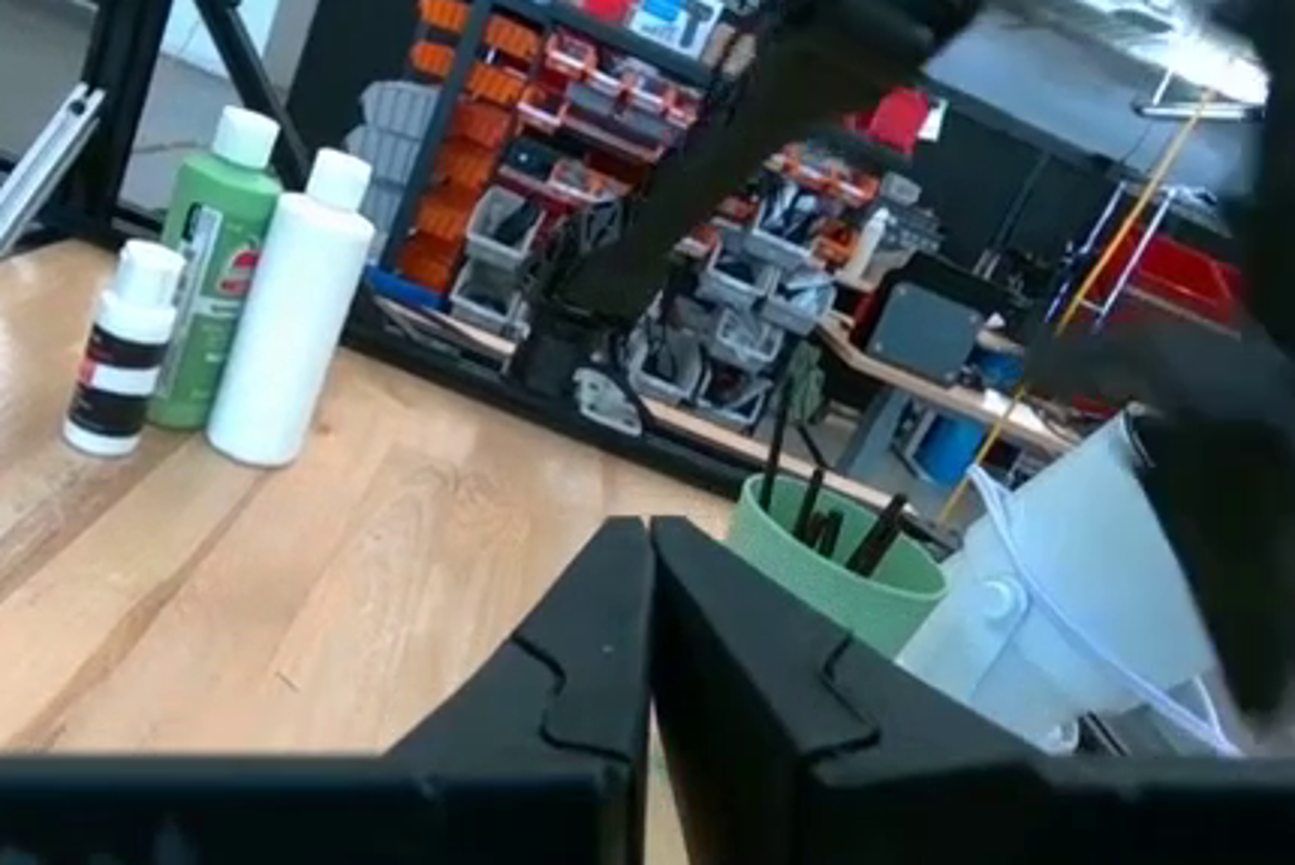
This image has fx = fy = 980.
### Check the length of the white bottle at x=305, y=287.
About 16.5 cm.

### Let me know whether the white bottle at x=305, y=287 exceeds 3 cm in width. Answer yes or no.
Yes.

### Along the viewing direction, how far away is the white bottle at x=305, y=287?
About 47.9 cm.

